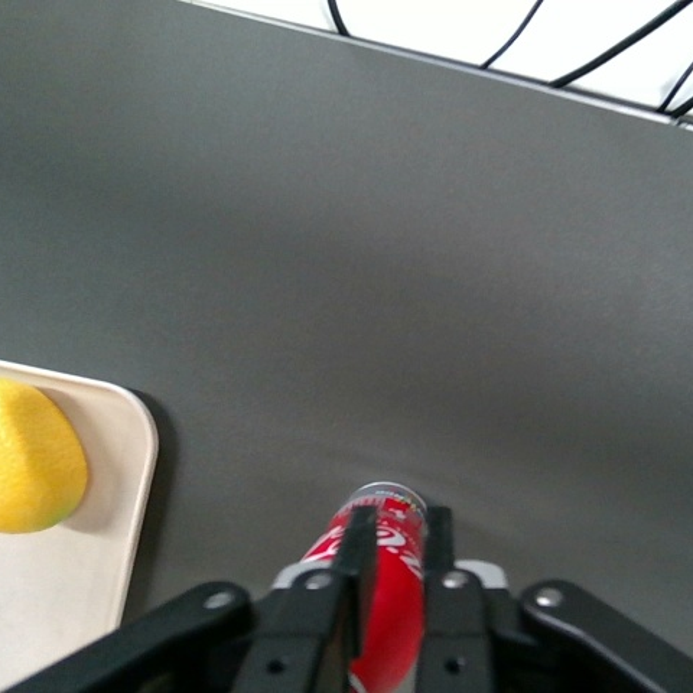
From the camera's perspective on the wrist, up or down to point at the coke bottle seen at (x=378, y=599)?
down
